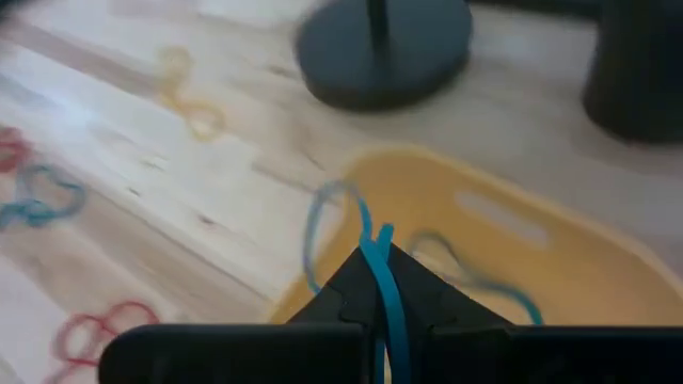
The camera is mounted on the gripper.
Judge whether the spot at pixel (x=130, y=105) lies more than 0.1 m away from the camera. yes
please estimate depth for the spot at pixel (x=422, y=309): Measured from the camera, the spot at pixel (x=422, y=309) is 0.064 m away.
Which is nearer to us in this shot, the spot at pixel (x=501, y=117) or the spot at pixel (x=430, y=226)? Depth-wise, of the spot at pixel (x=501, y=117) and the spot at pixel (x=430, y=226), the nearer is the spot at pixel (x=430, y=226).
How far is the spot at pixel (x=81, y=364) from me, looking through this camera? The distance from the camera to the spot at pixel (x=81, y=364) is 0.224 m.
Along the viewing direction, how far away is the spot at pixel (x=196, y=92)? The distance from the camera to the spot at pixel (x=196, y=92) comes out to 0.336 m.
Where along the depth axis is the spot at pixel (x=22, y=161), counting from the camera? The depth at the spot at pixel (x=22, y=161) is 0.334 m.
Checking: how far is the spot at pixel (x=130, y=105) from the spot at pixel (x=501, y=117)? Measured point to point, the spot at pixel (x=130, y=105) and the spot at pixel (x=501, y=117) are 0.346 m apart.
